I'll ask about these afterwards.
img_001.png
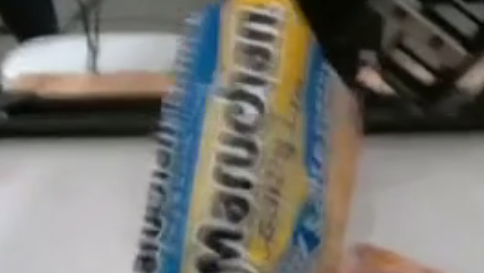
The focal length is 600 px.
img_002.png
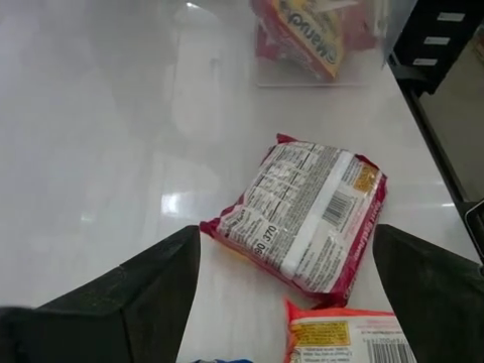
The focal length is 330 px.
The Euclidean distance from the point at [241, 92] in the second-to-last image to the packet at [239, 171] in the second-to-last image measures 23 mm.
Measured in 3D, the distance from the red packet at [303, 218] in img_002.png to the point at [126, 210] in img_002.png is 144 mm.
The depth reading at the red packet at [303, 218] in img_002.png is 233 mm.
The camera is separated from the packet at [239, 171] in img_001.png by 156 mm.
